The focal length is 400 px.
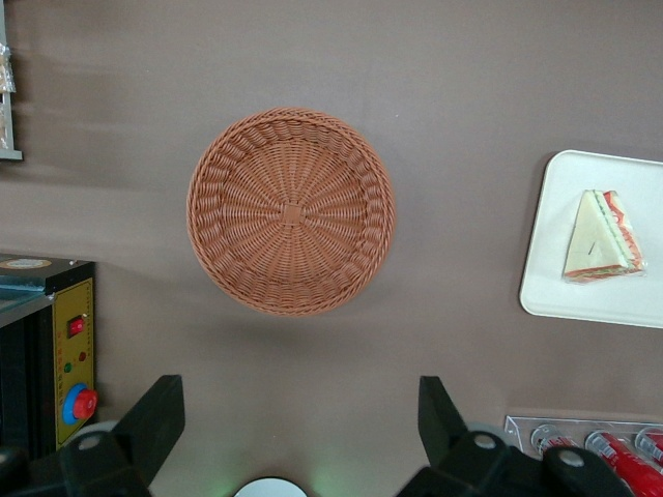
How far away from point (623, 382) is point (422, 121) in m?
0.568

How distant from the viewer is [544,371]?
0.684 metres

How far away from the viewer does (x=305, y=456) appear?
69.5cm

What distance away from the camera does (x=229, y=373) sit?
0.662 m

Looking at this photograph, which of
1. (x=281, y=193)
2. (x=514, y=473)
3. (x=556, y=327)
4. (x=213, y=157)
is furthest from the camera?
(x=556, y=327)

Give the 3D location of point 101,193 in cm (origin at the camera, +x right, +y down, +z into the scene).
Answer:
(-35.3, -9.2, 60.4)

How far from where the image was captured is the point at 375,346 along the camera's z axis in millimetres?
664

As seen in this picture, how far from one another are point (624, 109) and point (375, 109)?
38.3cm

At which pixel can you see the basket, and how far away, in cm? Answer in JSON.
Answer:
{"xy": [292, 210], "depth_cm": 60.5}

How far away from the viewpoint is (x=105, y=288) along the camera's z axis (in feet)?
2.065

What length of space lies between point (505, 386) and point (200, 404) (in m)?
0.518

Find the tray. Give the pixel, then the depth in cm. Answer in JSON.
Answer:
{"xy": [559, 290], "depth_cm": 65.7}

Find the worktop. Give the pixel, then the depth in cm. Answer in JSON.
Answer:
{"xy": [467, 61], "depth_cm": 59.1}

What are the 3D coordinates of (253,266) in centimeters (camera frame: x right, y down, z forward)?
(-12.4, 2.0, 61.7)

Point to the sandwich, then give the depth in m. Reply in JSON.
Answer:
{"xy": [601, 238], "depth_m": 0.585}

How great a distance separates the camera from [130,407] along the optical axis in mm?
666

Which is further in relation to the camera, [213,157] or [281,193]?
[281,193]

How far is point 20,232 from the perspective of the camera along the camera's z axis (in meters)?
0.610

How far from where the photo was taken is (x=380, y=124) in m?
0.602

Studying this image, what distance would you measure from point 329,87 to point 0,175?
50.6 cm

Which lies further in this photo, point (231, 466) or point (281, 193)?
point (231, 466)
